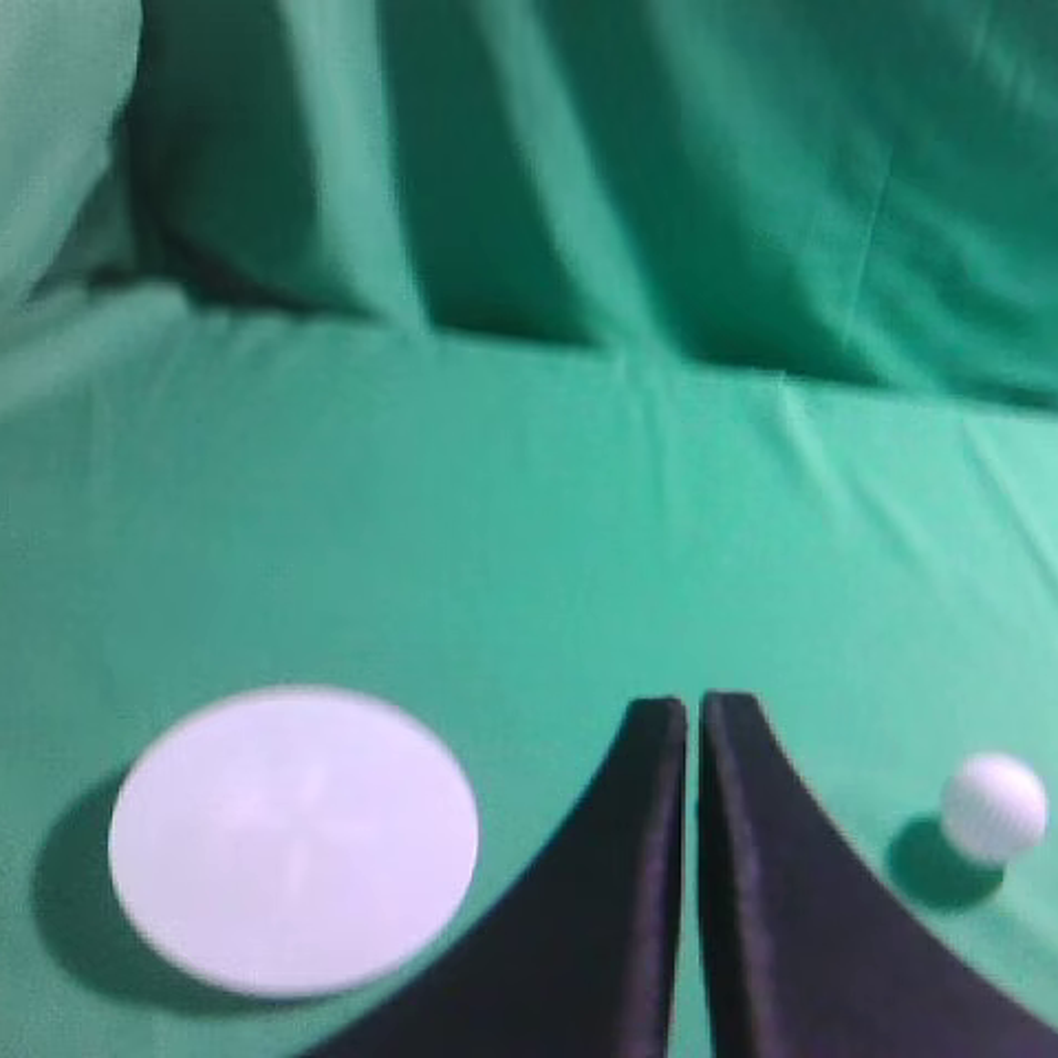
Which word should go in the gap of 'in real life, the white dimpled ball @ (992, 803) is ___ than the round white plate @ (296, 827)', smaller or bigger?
smaller
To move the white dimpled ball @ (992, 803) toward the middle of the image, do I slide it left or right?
left
